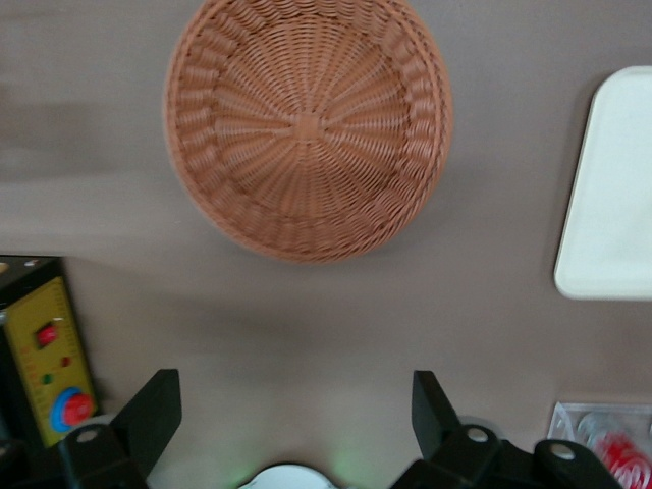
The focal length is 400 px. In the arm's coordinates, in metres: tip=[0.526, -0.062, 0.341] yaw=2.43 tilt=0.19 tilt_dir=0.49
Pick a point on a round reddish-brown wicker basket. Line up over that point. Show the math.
Round reddish-brown wicker basket: at (309, 107)
Going straight down, the gripper lands at: (335, 201)
Error right in the picture ~ -0.029 m
Error up in the picture ~ 0.106 m
Picture right, in the arm's axes = (cos(yaw), sin(yaw)) = (cos(2.43), sin(2.43)) = (-0.757, 0.653)
Picture up, in the arm's axes = (-sin(yaw), cos(yaw)) = (-0.653, -0.757)
Move = error right * picture right + error up * picture up = -0.029 * (-0.757, 0.653) + 0.106 * (-0.653, -0.757) = (-0.047, -0.099) m
Target = tip + move = (0.526, -0.062) + (-0.047, -0.099) = (0.479, -0.161) m
Length of the move = sqrt((-0.047)**2 + (-0.099)**2) = 0.110 m
Lined up before the move (within 0.02 m)? 0.110 >= 0.02, so no
